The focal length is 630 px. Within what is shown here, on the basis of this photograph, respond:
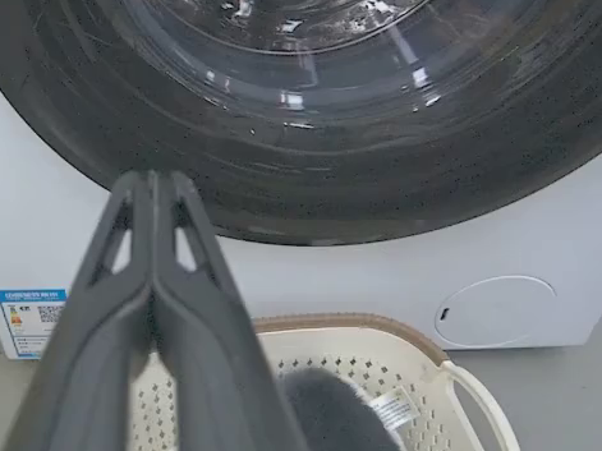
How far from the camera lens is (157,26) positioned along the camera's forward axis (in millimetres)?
432

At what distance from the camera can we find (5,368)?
67.8cm

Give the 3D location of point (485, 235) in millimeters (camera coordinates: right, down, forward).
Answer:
(156, 7, 592)

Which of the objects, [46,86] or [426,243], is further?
[426,243]

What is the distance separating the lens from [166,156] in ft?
1.471

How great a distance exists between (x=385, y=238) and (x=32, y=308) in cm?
34.0

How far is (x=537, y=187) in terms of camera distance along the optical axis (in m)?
0.507

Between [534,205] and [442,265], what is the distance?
9.4 centimetres

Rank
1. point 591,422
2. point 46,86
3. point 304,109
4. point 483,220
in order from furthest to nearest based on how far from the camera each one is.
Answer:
point 591,422 → point 483,220 → point 304,109 → point 46,86

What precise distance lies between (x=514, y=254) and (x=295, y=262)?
0.196m

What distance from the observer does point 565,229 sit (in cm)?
60.0

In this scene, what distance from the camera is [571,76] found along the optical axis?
0.451 meters

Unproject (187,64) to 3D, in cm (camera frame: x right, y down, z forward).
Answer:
(-8.4, -12.0, 45.3)

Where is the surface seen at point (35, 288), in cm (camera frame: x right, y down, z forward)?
(-25.1, 6.2, 57.0)

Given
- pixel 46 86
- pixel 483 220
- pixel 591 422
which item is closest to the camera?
pixel 46 86

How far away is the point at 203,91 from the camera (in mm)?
461

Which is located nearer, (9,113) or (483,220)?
(9,113)

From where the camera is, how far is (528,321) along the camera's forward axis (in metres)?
0.689

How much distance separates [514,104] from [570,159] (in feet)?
0.199

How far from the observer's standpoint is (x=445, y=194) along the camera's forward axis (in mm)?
502

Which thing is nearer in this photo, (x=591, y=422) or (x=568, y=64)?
(x=568, y=64)

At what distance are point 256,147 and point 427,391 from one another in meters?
0.248

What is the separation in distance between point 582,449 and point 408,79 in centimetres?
41.6
